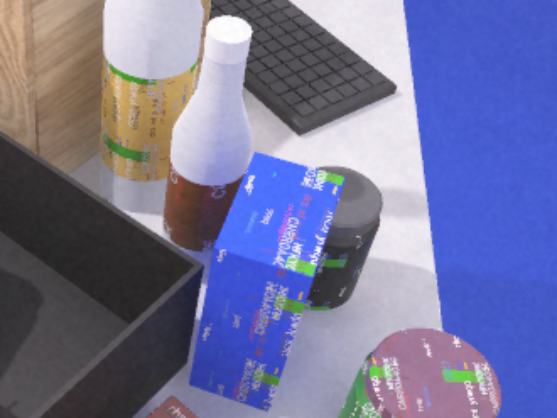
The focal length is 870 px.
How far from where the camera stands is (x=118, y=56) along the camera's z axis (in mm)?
665

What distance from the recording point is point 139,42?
2.130 ft

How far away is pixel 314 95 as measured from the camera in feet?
2.98

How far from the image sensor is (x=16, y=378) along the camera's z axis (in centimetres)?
63.5

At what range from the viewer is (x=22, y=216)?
694 mm

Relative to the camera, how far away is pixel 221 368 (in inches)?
25.03

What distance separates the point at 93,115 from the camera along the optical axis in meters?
0.78

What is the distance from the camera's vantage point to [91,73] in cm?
74.6

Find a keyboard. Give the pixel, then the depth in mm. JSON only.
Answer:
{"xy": [292, 54], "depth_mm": 951}

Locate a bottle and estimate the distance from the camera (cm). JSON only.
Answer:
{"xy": [149, 44], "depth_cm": 65.0}
